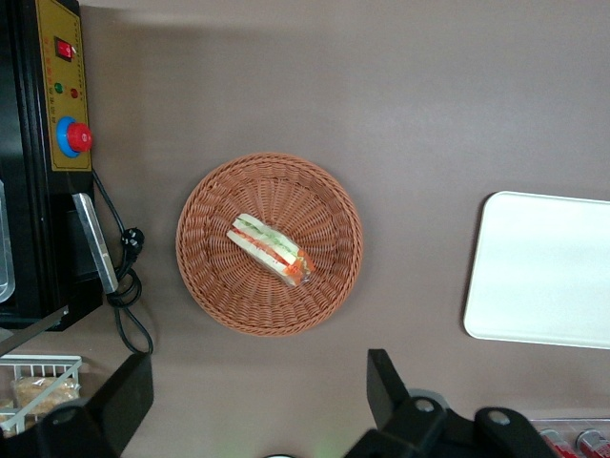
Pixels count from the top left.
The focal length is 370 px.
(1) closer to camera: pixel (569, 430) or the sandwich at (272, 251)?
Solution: sandwich at (272, 251)
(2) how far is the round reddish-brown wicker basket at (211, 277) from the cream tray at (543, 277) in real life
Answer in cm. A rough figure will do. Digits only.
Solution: 58
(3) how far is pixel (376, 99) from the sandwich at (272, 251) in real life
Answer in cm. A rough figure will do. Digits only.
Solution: 30
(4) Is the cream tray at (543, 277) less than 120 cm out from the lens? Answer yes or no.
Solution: yes
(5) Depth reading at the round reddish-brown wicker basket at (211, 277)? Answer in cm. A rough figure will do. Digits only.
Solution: 61
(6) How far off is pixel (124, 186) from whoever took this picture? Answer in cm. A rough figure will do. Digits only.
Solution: 62
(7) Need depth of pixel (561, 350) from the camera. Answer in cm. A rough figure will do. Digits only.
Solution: 67
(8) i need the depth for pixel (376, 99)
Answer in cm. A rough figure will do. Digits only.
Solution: 60
